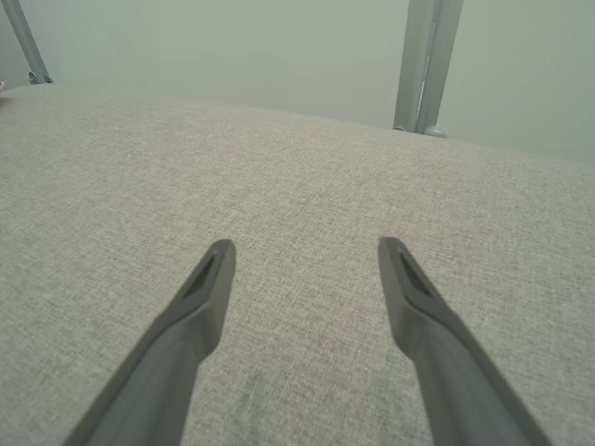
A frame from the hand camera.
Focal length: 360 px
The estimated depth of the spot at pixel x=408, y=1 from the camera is 20.4 inches.
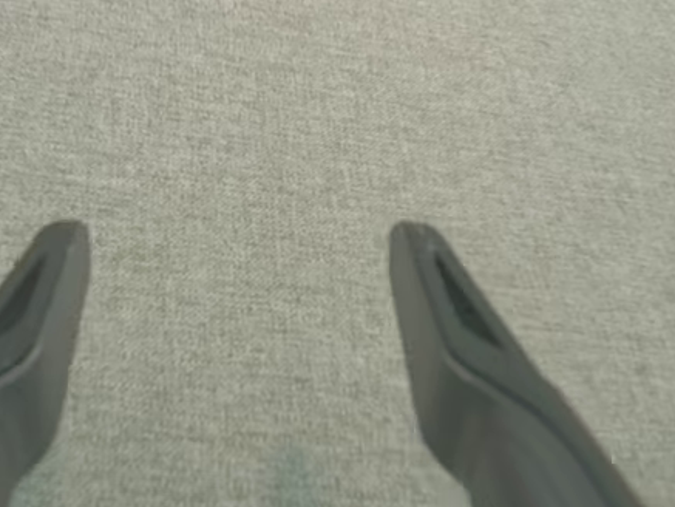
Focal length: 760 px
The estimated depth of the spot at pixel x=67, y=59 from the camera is 6.8 inches.
